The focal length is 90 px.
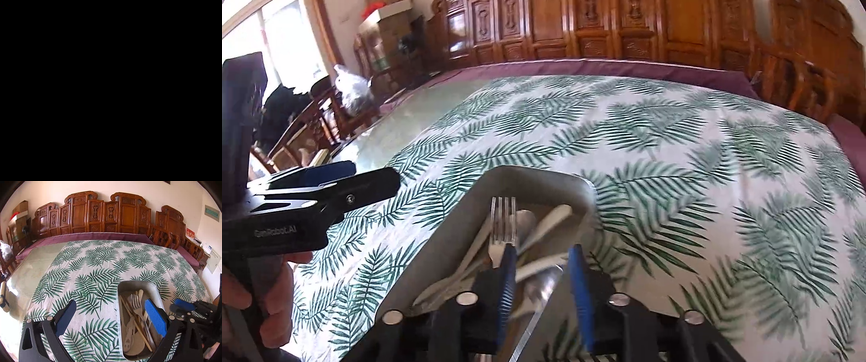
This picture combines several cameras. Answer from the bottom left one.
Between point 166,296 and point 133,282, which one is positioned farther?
point 166,296

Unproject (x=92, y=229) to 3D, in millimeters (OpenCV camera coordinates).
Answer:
(-266, -658, 1085)

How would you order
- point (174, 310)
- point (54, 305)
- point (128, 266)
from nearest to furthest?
point (174, 310) < point (54, 305) < point (128, 266)

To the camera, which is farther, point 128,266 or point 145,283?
point 128,266

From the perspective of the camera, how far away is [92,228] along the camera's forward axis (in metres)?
1.074

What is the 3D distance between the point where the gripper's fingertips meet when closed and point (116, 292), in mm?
85

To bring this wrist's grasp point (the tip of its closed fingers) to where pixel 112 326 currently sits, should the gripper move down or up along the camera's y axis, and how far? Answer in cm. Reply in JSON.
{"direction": "down", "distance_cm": 9.9}

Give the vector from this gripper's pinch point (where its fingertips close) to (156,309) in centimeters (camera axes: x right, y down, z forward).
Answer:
(5.4, 0.4, -4.6)

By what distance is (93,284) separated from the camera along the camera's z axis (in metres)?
0.293

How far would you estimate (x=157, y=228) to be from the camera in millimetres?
816

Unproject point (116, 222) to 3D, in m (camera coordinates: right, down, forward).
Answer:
(0.080, -0.740, 1.032)

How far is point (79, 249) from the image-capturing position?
472mm

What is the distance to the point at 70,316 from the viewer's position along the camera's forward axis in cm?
9.1

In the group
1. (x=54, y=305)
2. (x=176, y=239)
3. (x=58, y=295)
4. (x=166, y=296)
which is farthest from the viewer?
(x=176, y=239)

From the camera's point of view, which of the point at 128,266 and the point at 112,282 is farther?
the point at 128,266

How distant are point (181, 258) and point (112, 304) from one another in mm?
676

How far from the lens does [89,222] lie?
101.2 centimetres

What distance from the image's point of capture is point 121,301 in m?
0.250

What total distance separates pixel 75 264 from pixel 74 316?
0.237 meters

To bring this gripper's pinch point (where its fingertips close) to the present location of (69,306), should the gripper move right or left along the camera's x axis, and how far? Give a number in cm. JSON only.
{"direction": "left", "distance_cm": 5.2}

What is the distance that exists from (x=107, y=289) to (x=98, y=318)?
0.344ft

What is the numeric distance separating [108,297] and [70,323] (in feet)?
0.469

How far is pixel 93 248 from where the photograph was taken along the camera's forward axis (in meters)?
0.482

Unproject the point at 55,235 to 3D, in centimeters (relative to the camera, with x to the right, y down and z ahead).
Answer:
(-90.8, -65.6, 107.6)

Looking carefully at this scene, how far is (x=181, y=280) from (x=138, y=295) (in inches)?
11.98

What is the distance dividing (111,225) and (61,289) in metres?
1.108

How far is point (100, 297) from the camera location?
0.262 meters
